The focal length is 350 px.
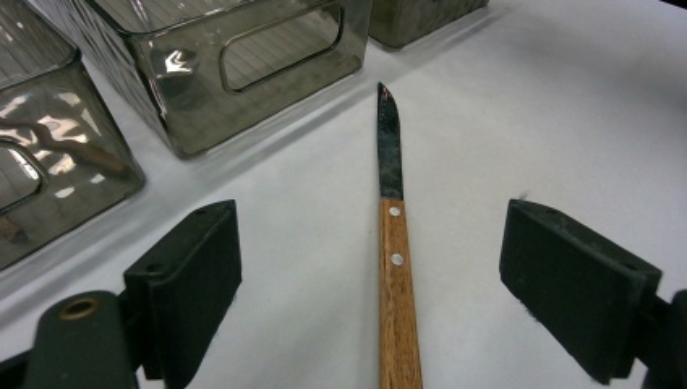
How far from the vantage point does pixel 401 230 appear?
172 millimetres

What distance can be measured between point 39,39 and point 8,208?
8.7 centimetres

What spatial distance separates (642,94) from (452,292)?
0.251m

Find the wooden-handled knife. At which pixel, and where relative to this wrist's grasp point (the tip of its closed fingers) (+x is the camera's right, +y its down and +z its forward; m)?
(389,243), offset (0.012, 0.016, 0.053)

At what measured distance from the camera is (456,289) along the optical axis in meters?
0.169

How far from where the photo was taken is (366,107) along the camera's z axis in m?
0.240

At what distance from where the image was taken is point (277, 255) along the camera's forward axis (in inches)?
6.74

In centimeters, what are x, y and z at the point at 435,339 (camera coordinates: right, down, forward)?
(4.0, 6.3, 15.4)

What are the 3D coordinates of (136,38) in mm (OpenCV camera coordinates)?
(-82, -62, 138)

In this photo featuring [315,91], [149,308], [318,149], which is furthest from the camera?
[315,91]

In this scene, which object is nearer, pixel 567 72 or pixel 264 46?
pixel 264 46

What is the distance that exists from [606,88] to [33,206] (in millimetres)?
376

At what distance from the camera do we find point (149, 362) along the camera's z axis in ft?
0.218

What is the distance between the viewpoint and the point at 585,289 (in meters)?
0.071

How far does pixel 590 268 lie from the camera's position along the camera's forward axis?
0.070 meters

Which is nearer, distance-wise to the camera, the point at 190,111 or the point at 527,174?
the point at 190,111

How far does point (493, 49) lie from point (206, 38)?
0.242 metres

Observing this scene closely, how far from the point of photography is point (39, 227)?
15.3 centimetres
